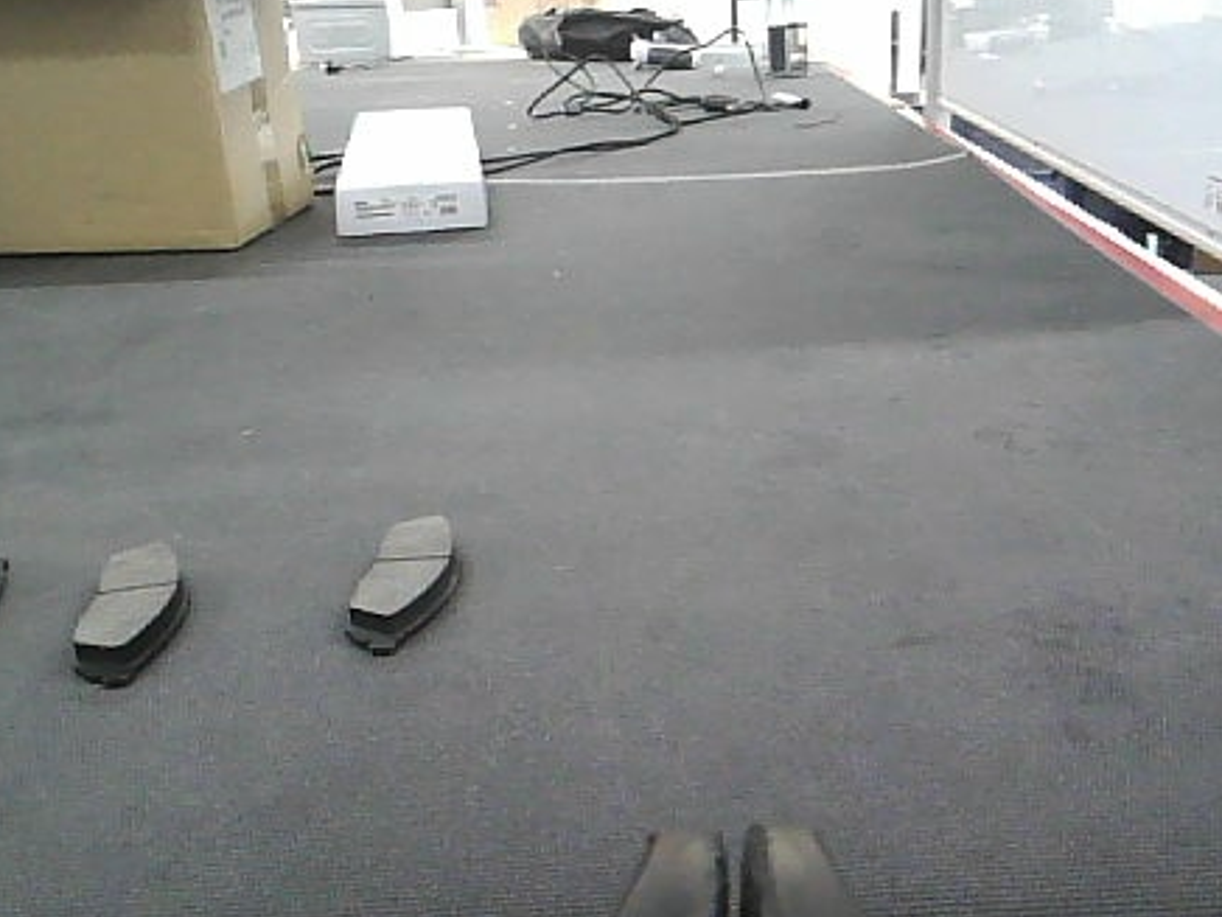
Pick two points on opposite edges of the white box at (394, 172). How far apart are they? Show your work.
True span ≈ 14.0 cm
Opposite edges: (340, 175), (480, 168)
Apparent span = √((480 − 340)² + (175 − 168)²) = 140 px
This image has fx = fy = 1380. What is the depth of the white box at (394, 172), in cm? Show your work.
Distance = focal length × true span / apparent span = 1380 × 14.0 / 140 = 138.0 cm
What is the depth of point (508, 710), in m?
0.479
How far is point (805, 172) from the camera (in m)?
1.633
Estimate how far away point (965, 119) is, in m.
1.879
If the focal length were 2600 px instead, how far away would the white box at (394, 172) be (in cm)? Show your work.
Distance = focal length × true span / apparent span = 2600 × 14.0 / 140 = 260.0 cm
